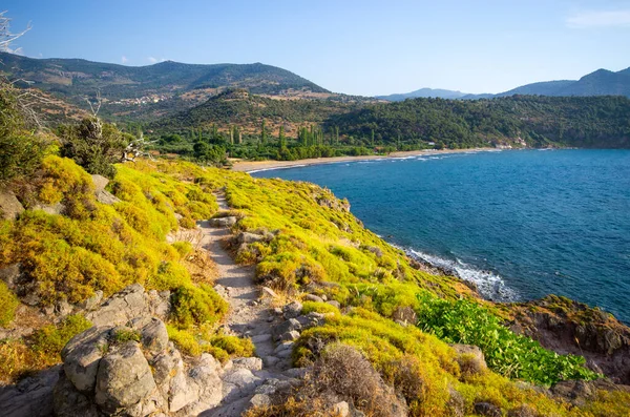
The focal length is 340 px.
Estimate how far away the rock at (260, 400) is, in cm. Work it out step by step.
Edges: (249, 400), (270, 400)
Actual span: about 33.5 cm
Apparent span = 270 - 249 = 21 px
Distance from the camera = focal length * actual span / apparent span = 340 * 33.5 / 21 = 542.4 cm
